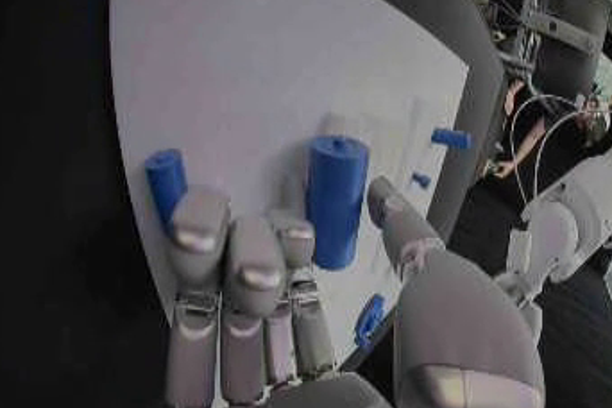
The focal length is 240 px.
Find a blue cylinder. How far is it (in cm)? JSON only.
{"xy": [337, 165], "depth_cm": 12.7}
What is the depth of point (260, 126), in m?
0.111
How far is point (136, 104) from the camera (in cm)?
6.5
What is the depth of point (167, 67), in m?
0.068
